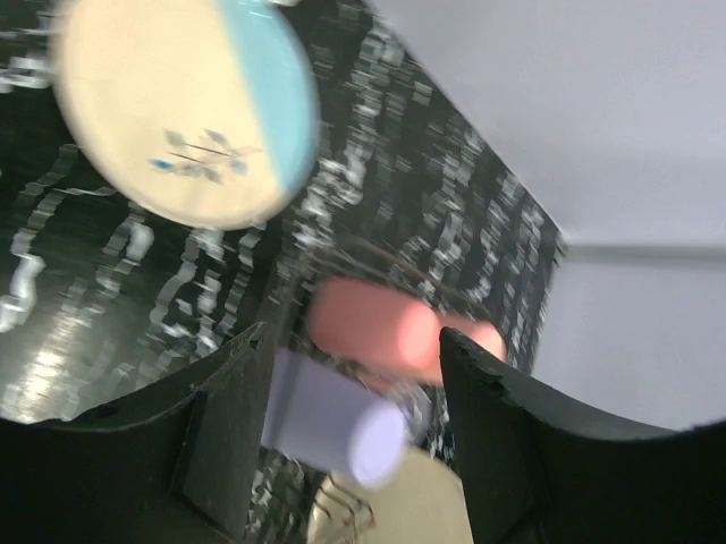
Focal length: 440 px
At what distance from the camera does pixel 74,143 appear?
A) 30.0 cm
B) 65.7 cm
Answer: A
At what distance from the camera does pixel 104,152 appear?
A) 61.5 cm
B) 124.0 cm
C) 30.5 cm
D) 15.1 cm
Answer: C
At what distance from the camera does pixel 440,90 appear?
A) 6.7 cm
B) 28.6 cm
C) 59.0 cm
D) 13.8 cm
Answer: C
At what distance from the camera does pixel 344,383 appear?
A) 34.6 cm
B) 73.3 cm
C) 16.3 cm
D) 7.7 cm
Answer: A
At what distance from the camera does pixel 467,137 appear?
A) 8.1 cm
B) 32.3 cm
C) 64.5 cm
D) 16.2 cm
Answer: C
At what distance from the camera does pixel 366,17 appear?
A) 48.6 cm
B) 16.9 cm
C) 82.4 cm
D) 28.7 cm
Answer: A
